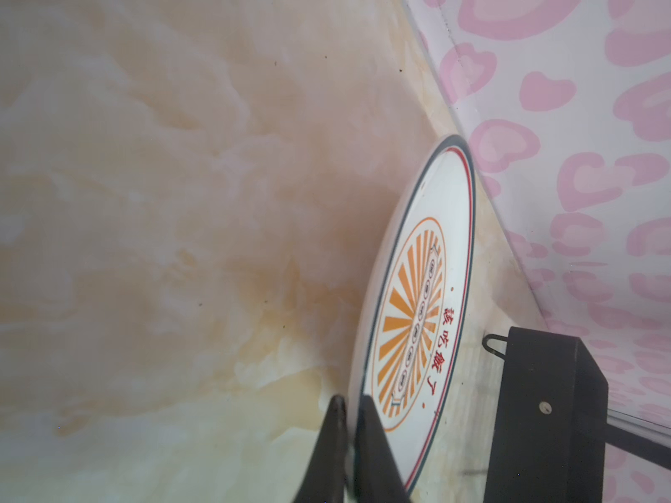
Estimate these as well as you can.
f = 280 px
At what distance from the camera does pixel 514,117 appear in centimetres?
23.8 cm, roughly.

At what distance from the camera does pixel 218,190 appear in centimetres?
11.1 cm, roughly.

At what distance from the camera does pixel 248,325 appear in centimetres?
11.9 cm, roughly.

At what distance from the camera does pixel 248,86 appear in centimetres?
11.8 cm, roughly.

